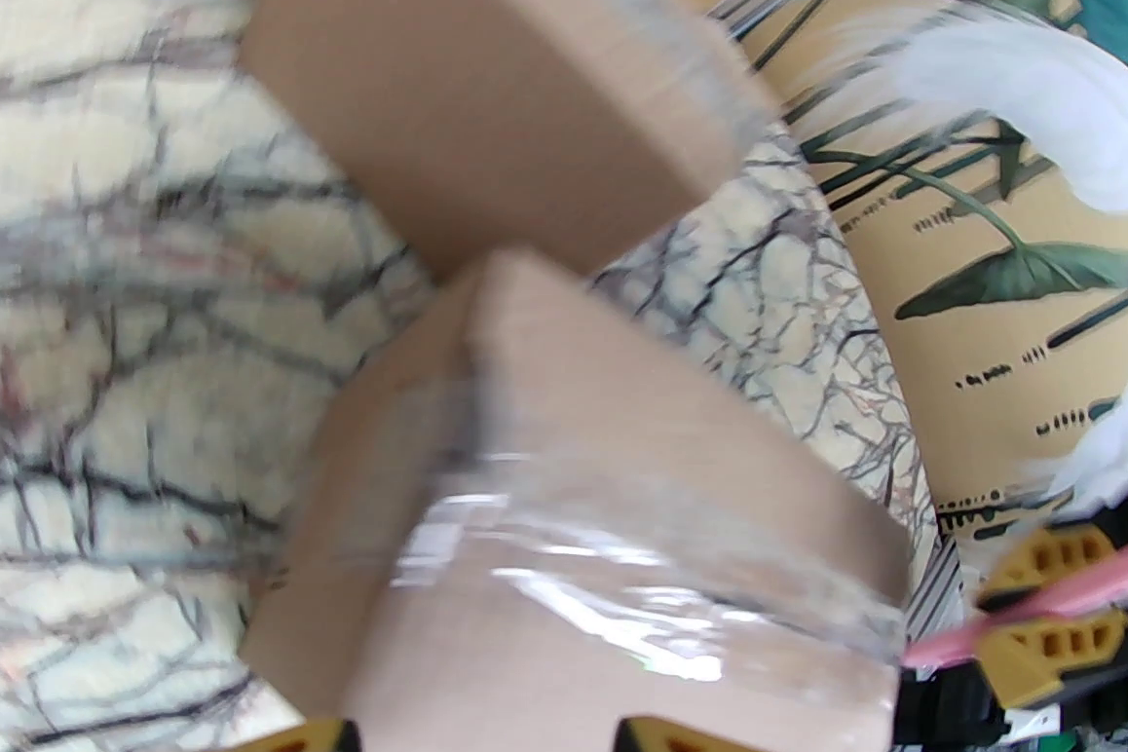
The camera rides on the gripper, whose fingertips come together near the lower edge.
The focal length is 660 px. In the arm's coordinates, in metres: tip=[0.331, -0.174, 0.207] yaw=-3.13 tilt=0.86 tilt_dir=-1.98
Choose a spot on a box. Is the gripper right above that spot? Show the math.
Box: pixel (504, 94)
Where the gripper would land: (356, 688)
Gap right in the image: about 0.055 m
Gap up in the image: about 0.213 m
Image right, in the arm's axes = (cos(yaw), sin(yaw)) = (cos(-3.13), sin(-3.13)) = (-1.000, -0.012)
Image up, in the arm's axes = (-sin(yaw), cos(yaw)) = (0.012, -1.000)
Move = gap right * image right + gap up * image up = 0.055 * (-1.000, -0.012) + 0.213 * (0.012, -1.000) = (-0.052, -0.214) m
Goal = tip + move = (0.331, -0.174) + (-0.052, -0.214) = (0.279, -0.388) m
Length of the move = sqrt((-0.052)^2 + (-0.214)^2) = 0.220 m
Lined up (within 0.02 m)? 0.220 >= 0.02, so no
